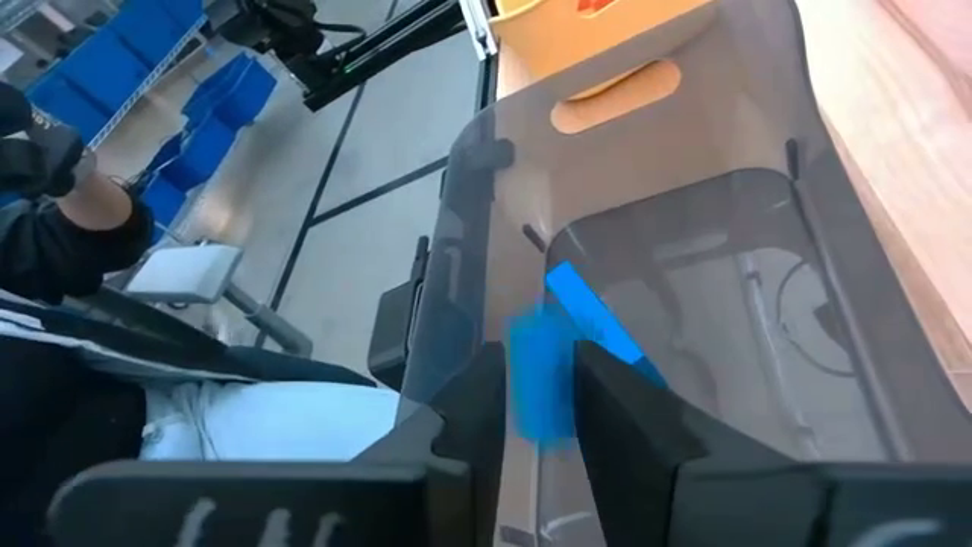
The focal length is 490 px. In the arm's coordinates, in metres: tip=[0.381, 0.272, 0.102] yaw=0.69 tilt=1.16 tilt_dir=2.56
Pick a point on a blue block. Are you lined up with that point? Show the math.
Blue block: at (535, 379)
Going straight down, the gripper lands at: (680, 479)
Gap right in the image ≈ 0.004 m
Gap up in the image ≈ -0.010 m (as if seen from straight overhead; perspective puts the point's pixel above the landing spot)
Image right, in the arm's axes = (cos(yaw), sin(yaw)) = (cos(0.69), sin(0.69)) = (0.771, 0.637)
Image up, in the arm's axes = (-sin(yaw), cos(yaw)) = (-0.637, 0.771)
Move = gap right * image right + gap up * image up = 0.004 * (0.771, 0.637) + (-0.010) * (-0.637, 0.771) = (0.009, -0.005) m
Goal = tip + move = (0.381, 0.272) + (0.009, -0.005) = (0.390, 0.267) m
Distance to move = sqrt(0.009^2 + (-0.005)^2) = 0.010 m
Lined up (within 0.02 m)? 0.010 < 0.02, so yes
